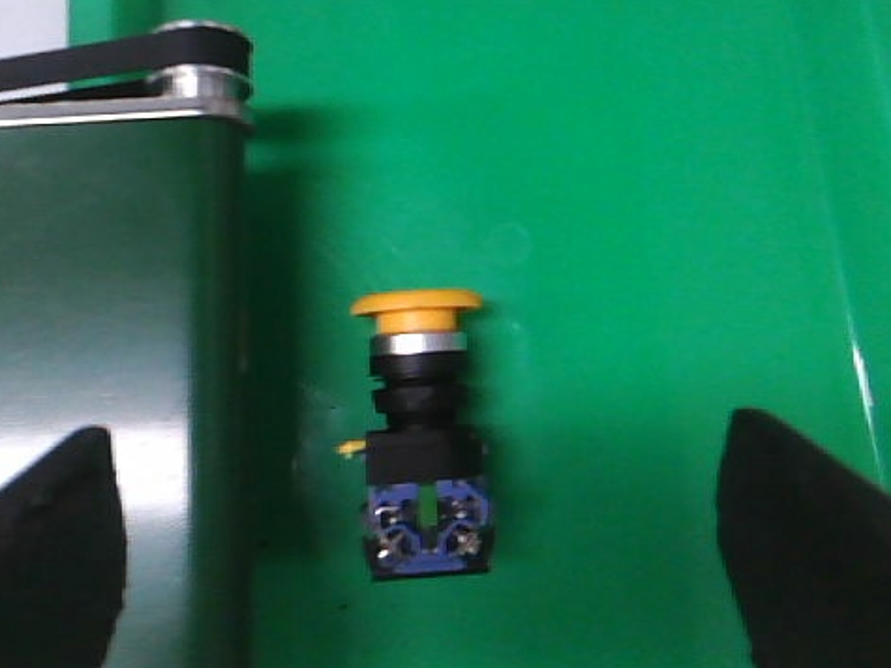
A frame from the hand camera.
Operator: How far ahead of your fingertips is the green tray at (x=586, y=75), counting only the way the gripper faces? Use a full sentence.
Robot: Looking down the gripper's axis, the fingertips are behind the green tray by 21.8 centimetres.
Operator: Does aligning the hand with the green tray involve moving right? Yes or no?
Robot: Yes.
